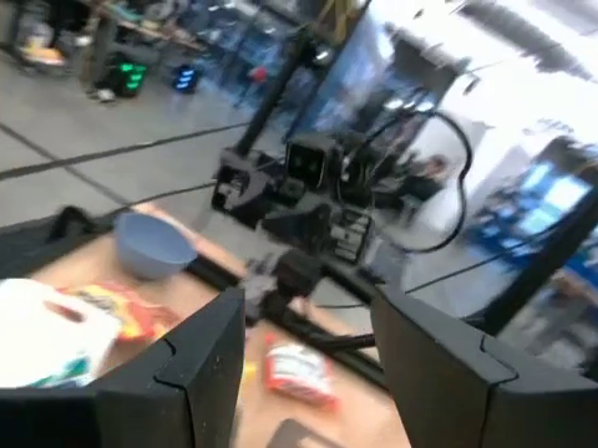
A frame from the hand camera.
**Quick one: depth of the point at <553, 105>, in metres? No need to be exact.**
about 4.54 m

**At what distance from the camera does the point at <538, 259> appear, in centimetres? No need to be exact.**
about 74 cm

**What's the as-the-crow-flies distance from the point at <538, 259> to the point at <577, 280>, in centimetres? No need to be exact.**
about 445 cm

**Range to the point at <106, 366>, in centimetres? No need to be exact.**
about 50 cm

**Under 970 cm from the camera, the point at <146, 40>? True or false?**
true

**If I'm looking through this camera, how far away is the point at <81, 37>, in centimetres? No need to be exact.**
about 391 cm

